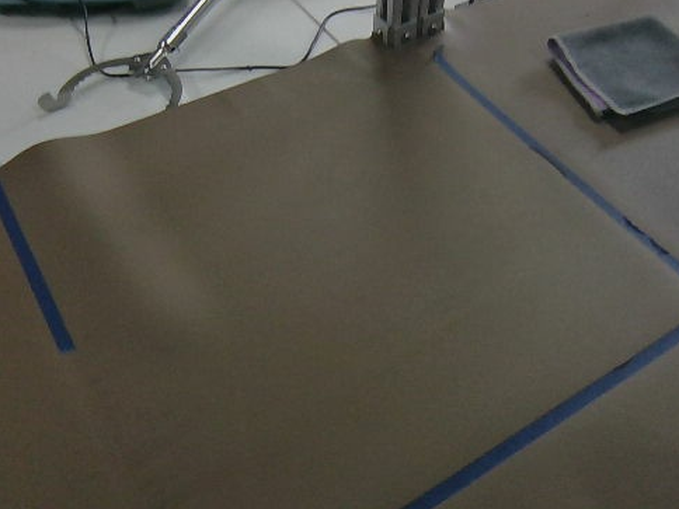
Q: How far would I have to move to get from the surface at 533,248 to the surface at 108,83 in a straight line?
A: It's about 537 millimetres.
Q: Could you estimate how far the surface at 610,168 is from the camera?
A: Depth: 526 millimetres.
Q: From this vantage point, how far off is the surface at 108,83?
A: The camera is 767 millimetres from the surface at 108,83.
